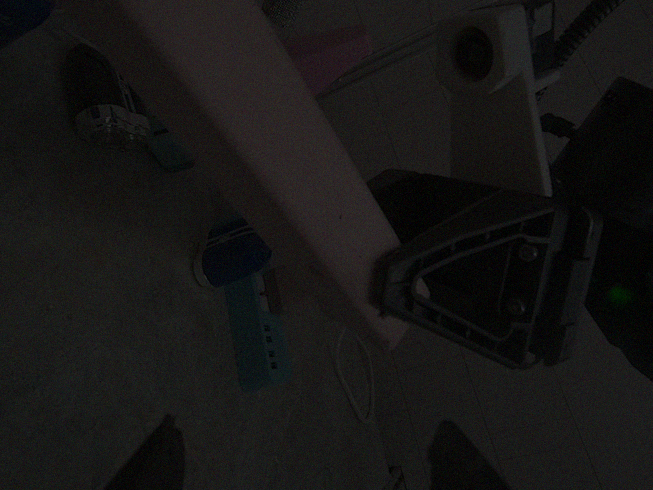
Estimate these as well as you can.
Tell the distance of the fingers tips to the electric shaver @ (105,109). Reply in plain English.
About 26.6 cm from the electric shaver @ (105,109).
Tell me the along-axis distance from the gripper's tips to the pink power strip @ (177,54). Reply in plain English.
That'd be 3.9 cm.
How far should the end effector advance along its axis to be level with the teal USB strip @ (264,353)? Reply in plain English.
About 22.0 cm along the axis.
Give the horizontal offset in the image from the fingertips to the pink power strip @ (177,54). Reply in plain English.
Best guess: 3.0 cm to the left.
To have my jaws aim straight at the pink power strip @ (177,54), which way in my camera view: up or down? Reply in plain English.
Go up.
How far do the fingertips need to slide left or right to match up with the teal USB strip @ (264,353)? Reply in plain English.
Around 3.9 cm to the left.
